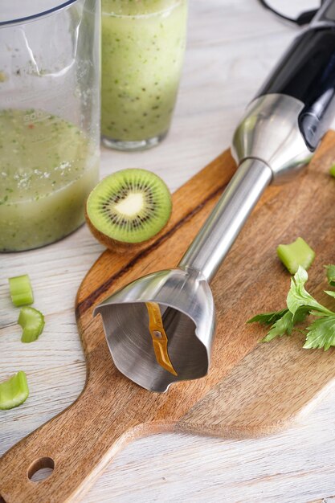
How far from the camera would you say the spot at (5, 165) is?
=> 66.6 centimeters
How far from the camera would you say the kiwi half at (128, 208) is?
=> 70.8 centimeters
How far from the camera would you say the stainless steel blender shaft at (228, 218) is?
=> 67.4 centimeters
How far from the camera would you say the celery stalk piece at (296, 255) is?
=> 70.2 centimeters
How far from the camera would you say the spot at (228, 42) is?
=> 89.5 centimeters
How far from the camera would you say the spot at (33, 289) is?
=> 69.4 centimeters
